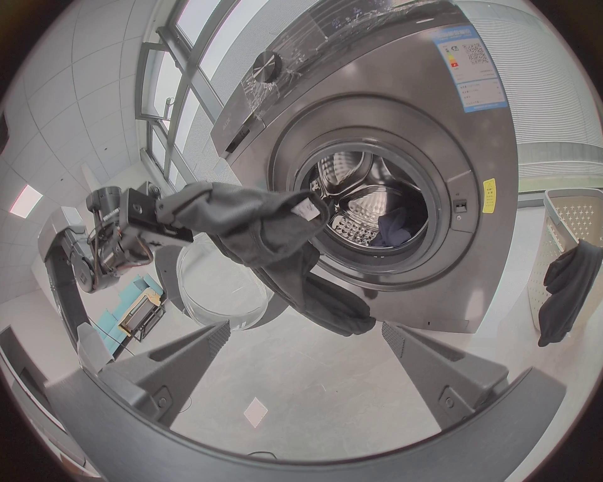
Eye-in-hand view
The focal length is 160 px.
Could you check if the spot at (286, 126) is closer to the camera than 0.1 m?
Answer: No
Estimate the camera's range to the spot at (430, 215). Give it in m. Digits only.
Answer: 0.228
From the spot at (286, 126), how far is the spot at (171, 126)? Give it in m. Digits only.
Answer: 2.632
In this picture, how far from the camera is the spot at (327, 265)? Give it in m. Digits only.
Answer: 0.507
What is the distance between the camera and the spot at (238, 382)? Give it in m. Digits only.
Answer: 0.599
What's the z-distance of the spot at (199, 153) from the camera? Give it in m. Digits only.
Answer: 1.765
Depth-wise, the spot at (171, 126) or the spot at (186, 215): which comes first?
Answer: spot at (186, 215)
